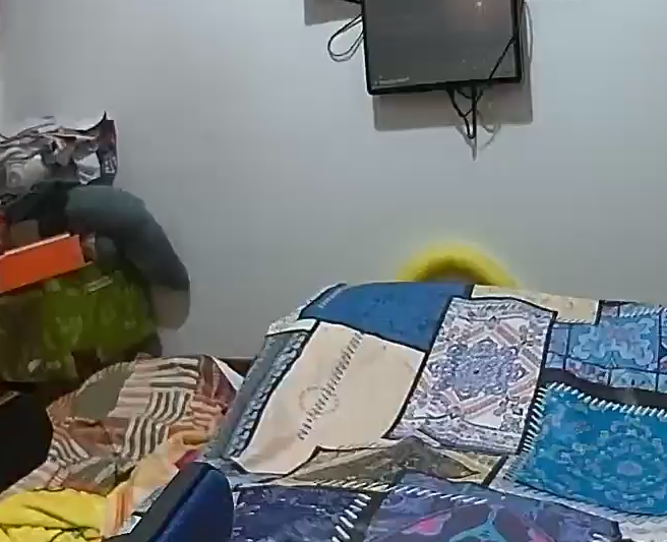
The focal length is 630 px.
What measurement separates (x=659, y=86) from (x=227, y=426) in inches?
49.75

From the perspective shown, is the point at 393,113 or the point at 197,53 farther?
the point at 197,53

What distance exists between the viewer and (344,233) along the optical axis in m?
1.78

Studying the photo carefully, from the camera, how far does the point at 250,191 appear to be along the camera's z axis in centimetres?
186.4

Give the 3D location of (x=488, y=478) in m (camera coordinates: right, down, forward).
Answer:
(0.144, 0.201, 0.570)

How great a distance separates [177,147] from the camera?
6.317ft

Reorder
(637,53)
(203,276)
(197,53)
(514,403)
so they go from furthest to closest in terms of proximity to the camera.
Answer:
(203,276)
(197,53)
(637,53)
(514,403)

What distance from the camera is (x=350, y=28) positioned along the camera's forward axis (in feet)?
5.34

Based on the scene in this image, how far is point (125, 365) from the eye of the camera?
4.583 ft

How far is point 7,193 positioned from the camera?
5.812 feet

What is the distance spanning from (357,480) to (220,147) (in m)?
1.47

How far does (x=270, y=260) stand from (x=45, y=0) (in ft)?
4.41

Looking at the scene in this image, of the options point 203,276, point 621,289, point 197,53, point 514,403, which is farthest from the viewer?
point 203,276

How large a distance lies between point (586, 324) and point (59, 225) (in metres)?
1.47

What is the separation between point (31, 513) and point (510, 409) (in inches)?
24.39

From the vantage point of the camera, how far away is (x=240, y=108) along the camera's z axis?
5.942ft

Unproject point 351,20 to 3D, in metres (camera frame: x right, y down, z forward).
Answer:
(0.023, -0.676, 1.621)

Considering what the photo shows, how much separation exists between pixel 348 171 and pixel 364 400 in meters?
1.00

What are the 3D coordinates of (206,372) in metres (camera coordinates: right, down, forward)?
(-0.270, 0.206, 1.289)

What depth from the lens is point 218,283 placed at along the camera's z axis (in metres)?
1.99

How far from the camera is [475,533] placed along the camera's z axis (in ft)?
1.49

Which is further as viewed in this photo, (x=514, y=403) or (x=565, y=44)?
(x=565, y=44)

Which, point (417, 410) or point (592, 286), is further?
point (592, 286)
